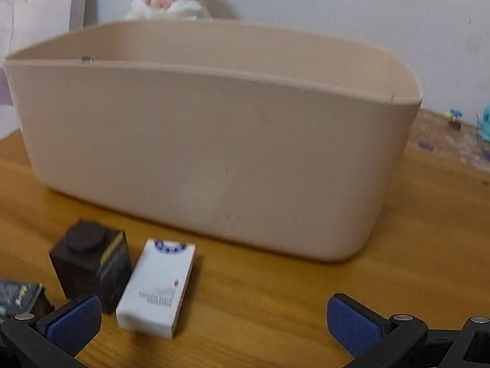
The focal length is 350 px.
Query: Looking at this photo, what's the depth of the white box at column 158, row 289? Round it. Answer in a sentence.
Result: I'd say 0.19 meters.
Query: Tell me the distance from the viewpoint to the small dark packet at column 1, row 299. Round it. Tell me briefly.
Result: 0.16 meters or so.
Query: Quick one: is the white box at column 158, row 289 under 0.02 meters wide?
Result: no
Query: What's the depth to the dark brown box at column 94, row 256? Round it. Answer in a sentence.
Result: It's 0.17 meters away.
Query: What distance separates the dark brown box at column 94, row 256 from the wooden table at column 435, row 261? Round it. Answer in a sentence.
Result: My estimate is 0.24 meters.
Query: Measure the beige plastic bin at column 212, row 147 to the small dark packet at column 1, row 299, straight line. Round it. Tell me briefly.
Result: Roughly 0.14 meters in a straight line.
